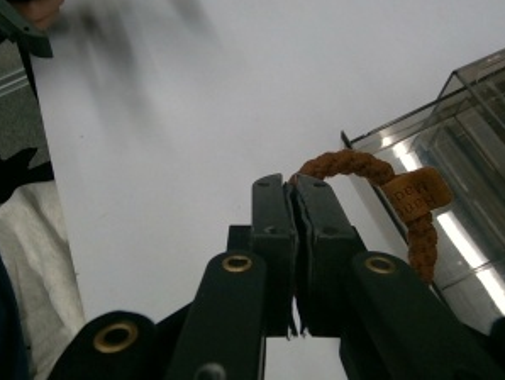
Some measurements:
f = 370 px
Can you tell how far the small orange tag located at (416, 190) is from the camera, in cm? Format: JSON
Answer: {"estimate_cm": 9.4}
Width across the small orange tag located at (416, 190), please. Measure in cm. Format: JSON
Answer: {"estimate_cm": 1.4}
